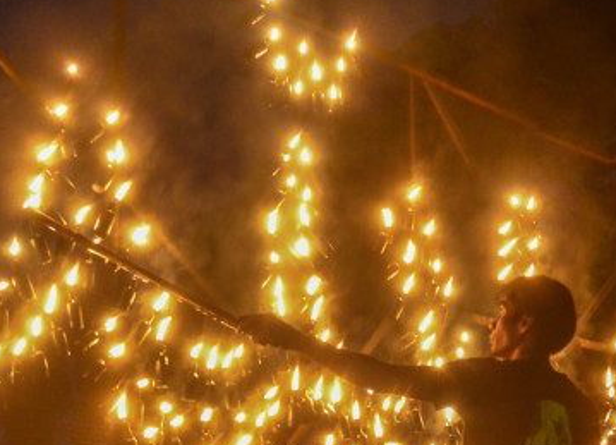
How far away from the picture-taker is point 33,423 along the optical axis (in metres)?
13.3

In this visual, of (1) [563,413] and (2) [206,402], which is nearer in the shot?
(1) [563,413]

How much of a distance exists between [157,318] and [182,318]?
0.17 m

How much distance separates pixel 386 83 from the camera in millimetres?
19591

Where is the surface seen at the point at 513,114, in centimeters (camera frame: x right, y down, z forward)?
(146, -76, 799)

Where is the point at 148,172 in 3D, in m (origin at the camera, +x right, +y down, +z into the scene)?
(-0.89, -0.27, 6.40)

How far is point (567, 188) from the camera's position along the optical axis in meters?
18.2

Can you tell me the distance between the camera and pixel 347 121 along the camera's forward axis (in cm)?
1954

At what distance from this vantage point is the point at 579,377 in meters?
10.3

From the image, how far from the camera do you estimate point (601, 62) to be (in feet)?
60.4

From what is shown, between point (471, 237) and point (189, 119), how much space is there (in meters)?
9.09

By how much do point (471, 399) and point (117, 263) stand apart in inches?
81.5

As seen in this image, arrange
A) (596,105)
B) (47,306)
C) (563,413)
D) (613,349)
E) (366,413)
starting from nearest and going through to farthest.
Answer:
(563,413)
(47,306)
(366,413)
(613,349)
(596,105)

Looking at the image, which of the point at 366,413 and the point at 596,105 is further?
the point at 596,105

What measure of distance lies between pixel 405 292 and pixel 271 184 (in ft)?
4.28

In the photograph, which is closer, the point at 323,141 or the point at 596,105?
the point at 323,141

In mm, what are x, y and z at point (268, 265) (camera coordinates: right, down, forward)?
(-220, 244, 6371)

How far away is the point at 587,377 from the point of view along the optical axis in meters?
10.00

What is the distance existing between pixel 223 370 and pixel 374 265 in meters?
7.82

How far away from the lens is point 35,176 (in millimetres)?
5463

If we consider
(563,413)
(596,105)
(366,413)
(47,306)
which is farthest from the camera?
(596,105)

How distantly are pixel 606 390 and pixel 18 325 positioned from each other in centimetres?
544

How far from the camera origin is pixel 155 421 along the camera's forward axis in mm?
5937
